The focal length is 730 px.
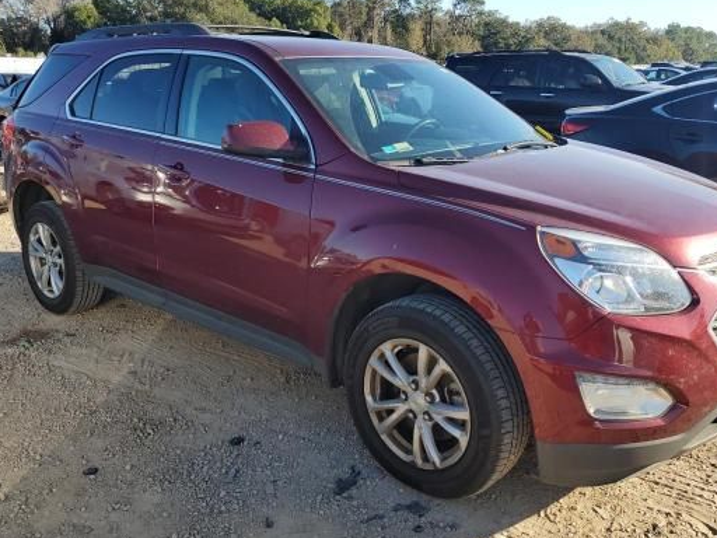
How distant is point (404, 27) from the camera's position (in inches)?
2897

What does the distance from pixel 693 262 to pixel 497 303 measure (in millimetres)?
710

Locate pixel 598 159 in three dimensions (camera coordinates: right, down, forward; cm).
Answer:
(119, -54, 357)

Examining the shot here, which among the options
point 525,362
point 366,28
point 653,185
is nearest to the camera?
point 525,362

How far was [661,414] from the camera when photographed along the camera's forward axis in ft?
8.16

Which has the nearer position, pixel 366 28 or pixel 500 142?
pixel 500 142

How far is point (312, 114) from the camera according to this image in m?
3.30

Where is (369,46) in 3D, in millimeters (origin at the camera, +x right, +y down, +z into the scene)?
(60, -1265, 4146)

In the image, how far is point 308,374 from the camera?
4.12m

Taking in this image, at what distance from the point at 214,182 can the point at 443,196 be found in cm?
126

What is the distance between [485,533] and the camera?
2.77 m

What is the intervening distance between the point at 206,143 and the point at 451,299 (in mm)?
1603

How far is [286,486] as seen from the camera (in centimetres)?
308

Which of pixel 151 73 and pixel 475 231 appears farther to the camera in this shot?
pixel 151 73

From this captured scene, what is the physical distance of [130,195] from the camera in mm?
4055

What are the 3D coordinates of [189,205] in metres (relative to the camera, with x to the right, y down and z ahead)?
(-0.84, -0.32, 3.69)

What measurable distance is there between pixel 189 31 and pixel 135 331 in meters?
1.89

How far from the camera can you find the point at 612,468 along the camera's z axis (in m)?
2.54

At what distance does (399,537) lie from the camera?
109 inches

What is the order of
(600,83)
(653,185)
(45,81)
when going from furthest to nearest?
(600,83), (45,81), (653,185)

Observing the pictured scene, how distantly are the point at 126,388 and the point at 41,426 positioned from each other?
493 mm

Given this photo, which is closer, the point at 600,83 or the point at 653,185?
the point at 653,185

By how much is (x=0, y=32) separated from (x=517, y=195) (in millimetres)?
70399
